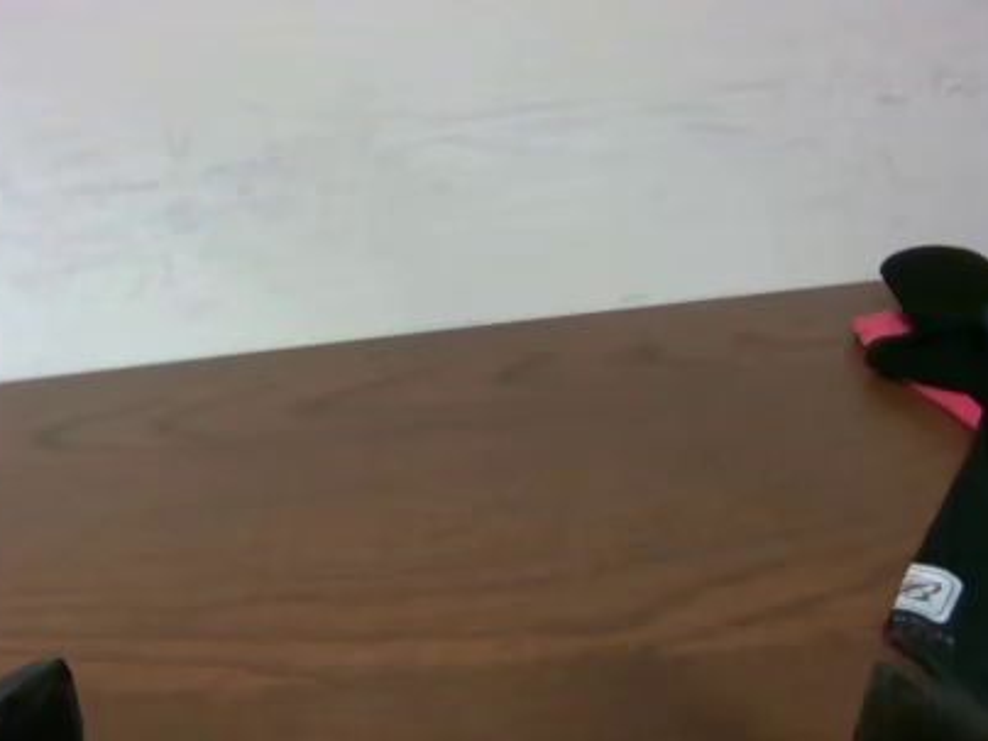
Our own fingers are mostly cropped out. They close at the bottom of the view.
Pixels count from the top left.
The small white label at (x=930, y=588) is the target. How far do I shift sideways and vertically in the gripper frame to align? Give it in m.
Right by 0.187m; down by 0.116m.
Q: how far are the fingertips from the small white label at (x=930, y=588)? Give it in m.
0.293m.
